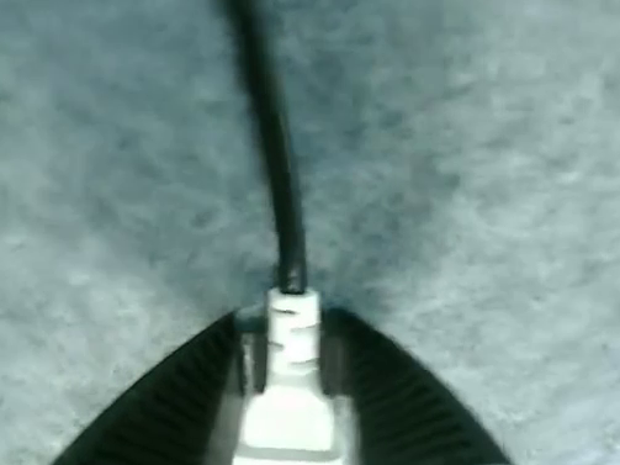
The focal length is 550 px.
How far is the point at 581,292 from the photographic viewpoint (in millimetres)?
123

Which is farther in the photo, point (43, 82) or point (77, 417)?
point (77, 417)

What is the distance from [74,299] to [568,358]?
0.371 feet

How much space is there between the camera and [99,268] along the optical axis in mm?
121

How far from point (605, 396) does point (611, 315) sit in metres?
0.023

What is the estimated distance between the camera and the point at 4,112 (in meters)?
0.107

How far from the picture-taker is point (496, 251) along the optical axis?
4.67 inches

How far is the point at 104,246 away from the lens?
0.391 ft

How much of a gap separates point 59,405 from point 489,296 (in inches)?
4.13

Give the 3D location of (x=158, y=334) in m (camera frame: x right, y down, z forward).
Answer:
(-0.035, 0.023, 0.129)

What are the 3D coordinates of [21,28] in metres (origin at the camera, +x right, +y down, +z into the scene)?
(-0.052, -0.037, 0.101)

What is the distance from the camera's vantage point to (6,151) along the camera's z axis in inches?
4.33

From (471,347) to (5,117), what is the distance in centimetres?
10.9

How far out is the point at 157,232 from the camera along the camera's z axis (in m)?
0.118

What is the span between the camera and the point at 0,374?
5.24 inches

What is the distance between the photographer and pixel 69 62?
103 mm

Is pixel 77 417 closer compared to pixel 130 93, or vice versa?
pixel 130 93

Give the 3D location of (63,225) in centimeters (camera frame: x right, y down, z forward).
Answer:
(-5.1, -0.2, 11.7)

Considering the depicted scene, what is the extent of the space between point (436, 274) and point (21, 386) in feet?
0.331

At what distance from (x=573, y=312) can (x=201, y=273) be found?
83 millimetres
